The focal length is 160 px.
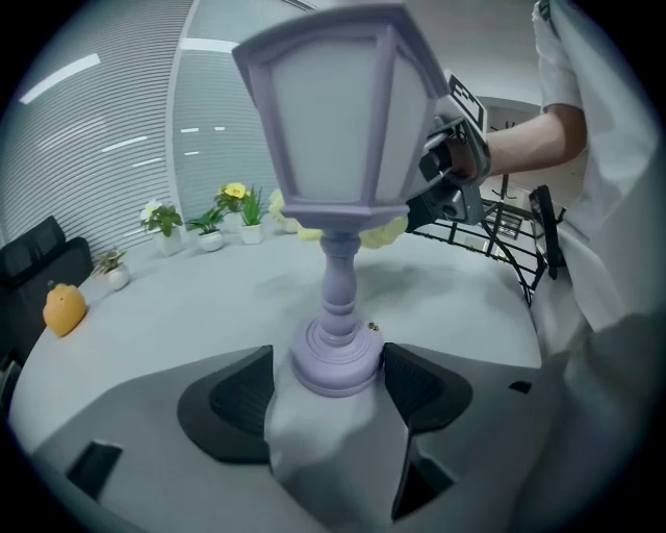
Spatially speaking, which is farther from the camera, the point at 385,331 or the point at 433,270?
the point at 433,270

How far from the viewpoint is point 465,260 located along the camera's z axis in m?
0.281

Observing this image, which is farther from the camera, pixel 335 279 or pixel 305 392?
pixel 305 392

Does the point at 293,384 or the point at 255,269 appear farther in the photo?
the point at 255,269

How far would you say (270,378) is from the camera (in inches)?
2.84

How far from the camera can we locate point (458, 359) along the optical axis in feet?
0.184

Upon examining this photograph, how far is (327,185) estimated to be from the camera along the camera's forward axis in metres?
0.045

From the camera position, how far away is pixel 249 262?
267 mm

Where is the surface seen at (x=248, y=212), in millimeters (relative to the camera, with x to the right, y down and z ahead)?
(-202, -129, 333)

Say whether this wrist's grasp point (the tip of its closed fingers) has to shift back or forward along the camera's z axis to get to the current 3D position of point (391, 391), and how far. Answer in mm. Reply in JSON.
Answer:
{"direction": "back", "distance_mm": 32}

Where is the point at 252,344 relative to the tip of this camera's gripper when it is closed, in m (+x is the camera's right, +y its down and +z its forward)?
(-0.079, 0.014, 0.011)

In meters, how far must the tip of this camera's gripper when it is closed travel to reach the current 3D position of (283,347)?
0.053

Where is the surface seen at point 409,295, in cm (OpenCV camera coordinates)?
(9.6, 3.5, 18.5)

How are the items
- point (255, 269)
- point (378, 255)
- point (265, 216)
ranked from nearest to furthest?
1. point (255, 269)
2. point (378, 255)
3. point (265, 216)

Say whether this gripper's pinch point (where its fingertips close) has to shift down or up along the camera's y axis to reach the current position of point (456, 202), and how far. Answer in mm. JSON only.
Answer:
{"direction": "up", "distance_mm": 119}

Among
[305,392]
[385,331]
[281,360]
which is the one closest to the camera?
[305,392]

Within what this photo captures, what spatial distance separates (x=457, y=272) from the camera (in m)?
0.238

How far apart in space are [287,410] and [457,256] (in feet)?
1.299

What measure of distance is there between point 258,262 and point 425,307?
26.6 centimetres

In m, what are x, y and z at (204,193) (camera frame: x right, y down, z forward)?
(-0.621, -0.357, 0.585)

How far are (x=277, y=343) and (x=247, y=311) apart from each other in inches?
2.31

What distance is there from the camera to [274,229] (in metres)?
0.488

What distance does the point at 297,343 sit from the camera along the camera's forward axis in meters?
0.089

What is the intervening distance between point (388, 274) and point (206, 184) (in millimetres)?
875

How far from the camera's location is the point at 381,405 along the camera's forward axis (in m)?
0.078

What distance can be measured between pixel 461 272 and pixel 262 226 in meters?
0.446

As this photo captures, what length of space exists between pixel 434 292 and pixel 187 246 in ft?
2.011
